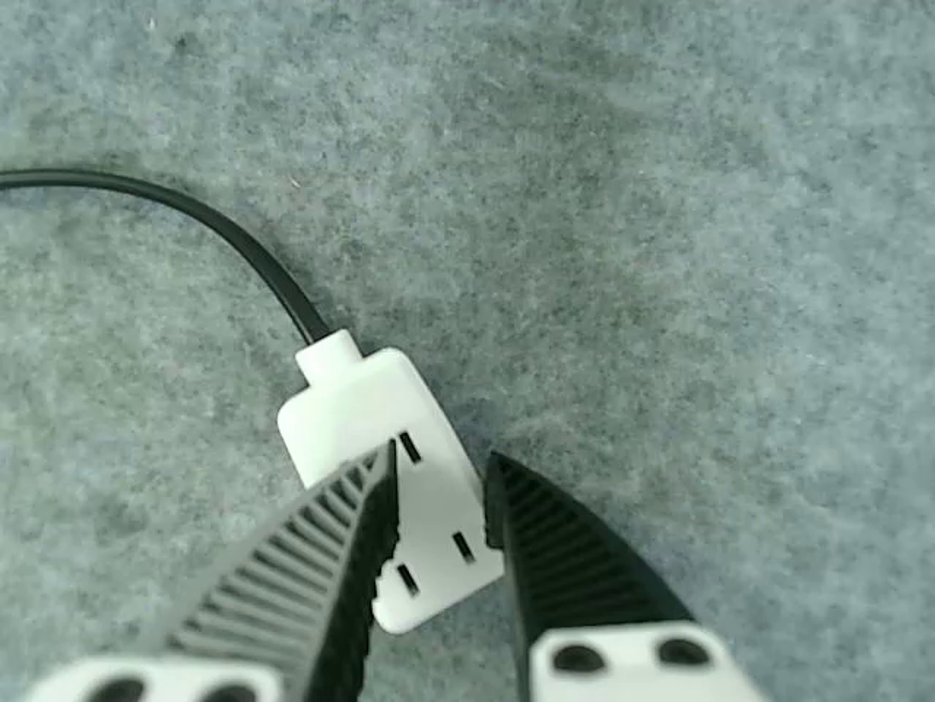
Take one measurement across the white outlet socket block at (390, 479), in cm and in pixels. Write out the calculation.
True size ~ 5.8 cm
Endpoints: (315, 342), (458, 601)
Size in pixels = sqrt((458 - 315)**2 + (601 - 342)**2) = 296 px
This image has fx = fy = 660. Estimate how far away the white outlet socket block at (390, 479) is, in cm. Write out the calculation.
Distance from the camera = focal length * true size / size in pixels = 660 * 5.8 / 296 = 12.9 cm
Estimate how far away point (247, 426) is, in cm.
13.6
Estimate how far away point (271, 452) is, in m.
0.137
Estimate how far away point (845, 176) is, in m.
0.157
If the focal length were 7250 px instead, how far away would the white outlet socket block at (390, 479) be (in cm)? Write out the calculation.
Distance from the camera = focal length * true size / size in pixels = 7250 * 5.8 / 296 = 142.1 cm
